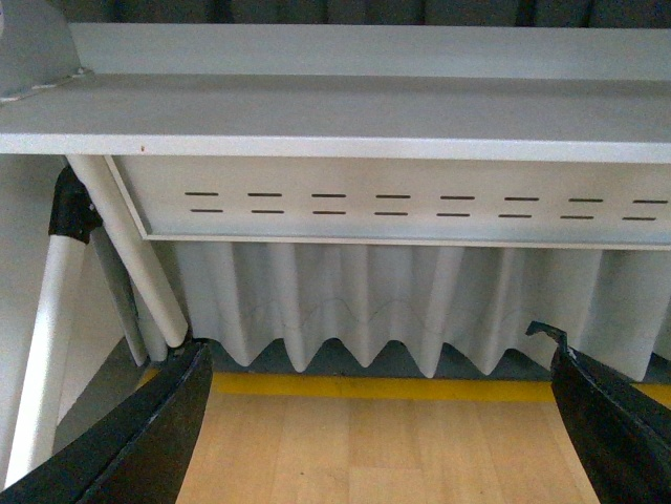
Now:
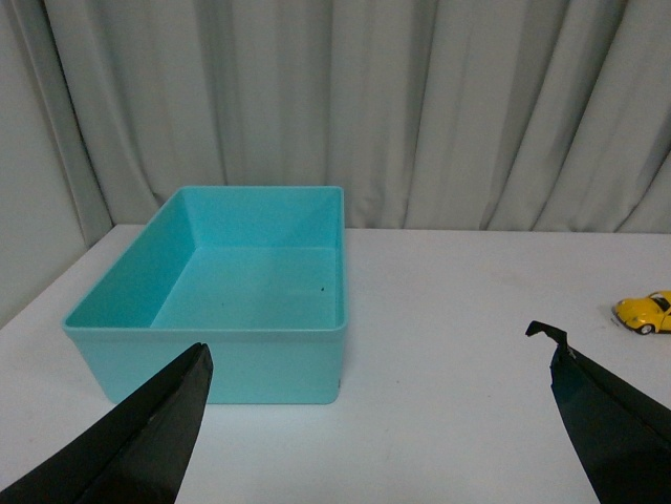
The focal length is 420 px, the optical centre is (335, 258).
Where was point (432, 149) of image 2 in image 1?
hidden
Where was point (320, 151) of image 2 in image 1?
hidden
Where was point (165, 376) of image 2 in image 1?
on the gripper
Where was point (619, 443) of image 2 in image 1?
on the gripper
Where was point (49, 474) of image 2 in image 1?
on the gripper
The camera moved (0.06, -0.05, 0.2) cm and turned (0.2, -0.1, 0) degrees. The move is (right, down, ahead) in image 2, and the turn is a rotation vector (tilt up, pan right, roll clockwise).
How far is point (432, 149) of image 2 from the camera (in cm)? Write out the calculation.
In image 1: hidden, so can't triangulate
Estimated depth ≈ 61.4 cm
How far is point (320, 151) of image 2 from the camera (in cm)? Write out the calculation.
In image 1: hidden, so can't triangulate
Estimated depth ≈ 62.8 cm
